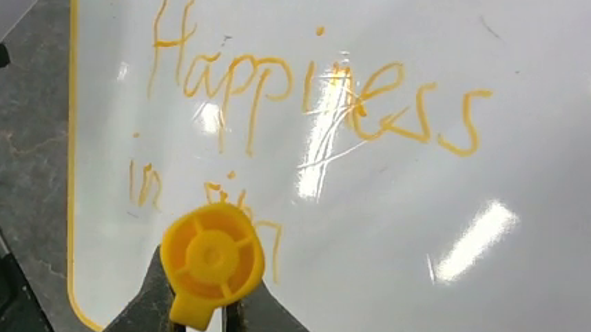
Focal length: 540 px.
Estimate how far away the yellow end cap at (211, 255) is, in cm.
8.6
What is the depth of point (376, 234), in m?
0.256
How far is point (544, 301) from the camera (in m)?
0.216
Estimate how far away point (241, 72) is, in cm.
28.2
